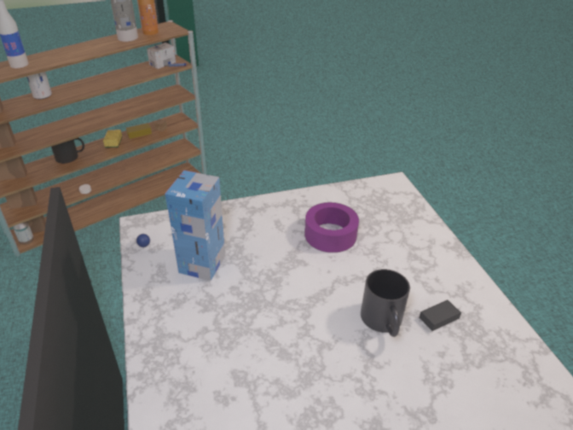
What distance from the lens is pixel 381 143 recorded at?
2642 millimetres

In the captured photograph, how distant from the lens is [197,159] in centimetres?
250.4

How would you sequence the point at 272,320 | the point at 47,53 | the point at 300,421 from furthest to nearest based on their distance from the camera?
the point at 47,53 > the point at 272,320 > the point at 300,421

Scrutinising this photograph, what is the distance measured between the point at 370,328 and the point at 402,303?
0.273 feet

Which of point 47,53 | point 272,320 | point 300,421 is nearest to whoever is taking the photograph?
point 300,421

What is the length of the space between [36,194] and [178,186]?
1.39 m

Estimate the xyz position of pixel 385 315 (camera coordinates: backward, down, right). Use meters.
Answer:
(-0.885, 0.173, 0.171)

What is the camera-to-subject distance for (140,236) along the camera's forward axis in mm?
1057

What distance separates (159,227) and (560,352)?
133.3cm

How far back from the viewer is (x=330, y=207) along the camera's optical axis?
3.668 feet

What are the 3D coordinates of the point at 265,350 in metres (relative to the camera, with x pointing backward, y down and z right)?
(-0.878, 0.235, -0.037)

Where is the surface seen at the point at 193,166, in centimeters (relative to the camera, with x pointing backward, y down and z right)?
(-244.0, -23.5, -45.6)

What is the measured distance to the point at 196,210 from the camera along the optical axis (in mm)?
892

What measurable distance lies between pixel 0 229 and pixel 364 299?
178.1 centimetres

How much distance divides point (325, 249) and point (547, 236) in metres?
1.41

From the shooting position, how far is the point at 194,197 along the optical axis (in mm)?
882

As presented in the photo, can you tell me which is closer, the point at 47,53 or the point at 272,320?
the point at 272,320

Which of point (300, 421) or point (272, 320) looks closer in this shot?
point (300, 421)

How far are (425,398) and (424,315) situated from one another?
0.518 feet

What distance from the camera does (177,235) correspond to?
0.95 meters

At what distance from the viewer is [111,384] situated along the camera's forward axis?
1311mm

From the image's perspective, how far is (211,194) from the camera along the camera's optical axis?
91.3cm
